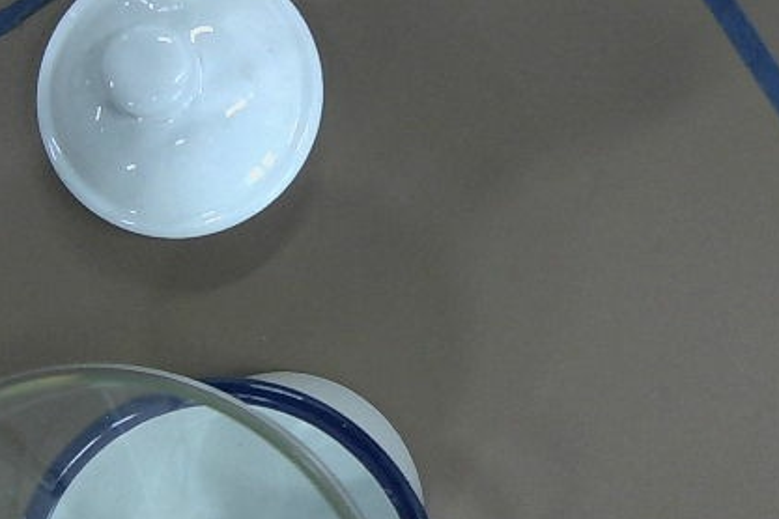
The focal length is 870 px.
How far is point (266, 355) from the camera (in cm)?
30.7
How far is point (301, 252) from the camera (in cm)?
30.9
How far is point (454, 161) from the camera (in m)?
0.306
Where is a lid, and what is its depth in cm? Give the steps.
Position in the image: (180, 84)
Opposite edges: (38, 96), (322, 96)
Apparent size = 322 - 38 = 284 px
True size ≈ 10.5 cm
Distance from the camera = focal length · true size / apparent size = 870 · 10.5 / 284 = 32.2 cm
